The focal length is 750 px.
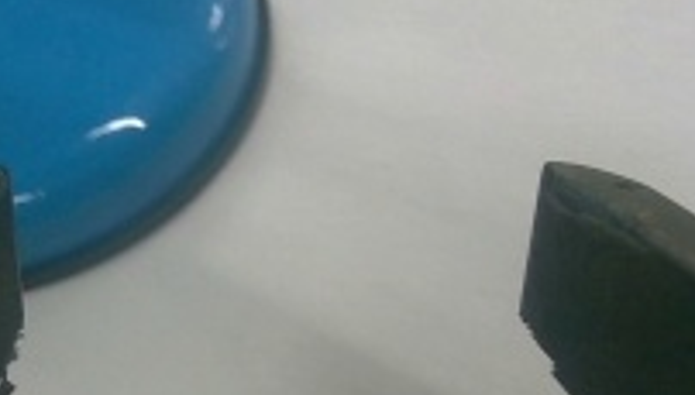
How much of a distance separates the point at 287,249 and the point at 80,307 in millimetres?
47

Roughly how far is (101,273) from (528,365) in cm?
9.0

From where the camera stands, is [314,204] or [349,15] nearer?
[314,204]

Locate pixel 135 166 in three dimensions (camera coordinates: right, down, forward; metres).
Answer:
(-0.045, -0.007, 0.156)

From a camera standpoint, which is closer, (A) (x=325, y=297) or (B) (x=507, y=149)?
(A) (x=325, y=297)

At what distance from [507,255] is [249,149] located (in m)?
0.063

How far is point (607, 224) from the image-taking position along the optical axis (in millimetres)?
90

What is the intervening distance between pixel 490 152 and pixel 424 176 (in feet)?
0.052

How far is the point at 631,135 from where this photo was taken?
0.177 meters

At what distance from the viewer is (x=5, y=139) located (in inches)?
6.00

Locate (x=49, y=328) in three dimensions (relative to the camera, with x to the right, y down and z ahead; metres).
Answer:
(-0.064, 0.028, 0.152)

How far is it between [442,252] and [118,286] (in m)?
0.069

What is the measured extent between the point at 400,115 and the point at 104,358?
8.8 centimetres

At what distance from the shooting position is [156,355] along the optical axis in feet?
0.486

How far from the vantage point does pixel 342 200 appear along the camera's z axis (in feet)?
0.553

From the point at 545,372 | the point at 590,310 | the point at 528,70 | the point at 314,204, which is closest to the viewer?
the point at 590,310

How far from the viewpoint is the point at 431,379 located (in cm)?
14.5

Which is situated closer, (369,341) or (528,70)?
(369,341)

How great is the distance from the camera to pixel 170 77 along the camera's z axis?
163 mm

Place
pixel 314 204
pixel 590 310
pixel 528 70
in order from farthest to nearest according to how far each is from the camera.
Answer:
pixel 528 70
pixel 314 204
pixel 590 310

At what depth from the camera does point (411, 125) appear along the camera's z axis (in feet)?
0.592

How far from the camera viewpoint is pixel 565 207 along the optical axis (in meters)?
0.097

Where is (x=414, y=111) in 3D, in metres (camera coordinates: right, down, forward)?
(0.015, -0.020, 0.183)
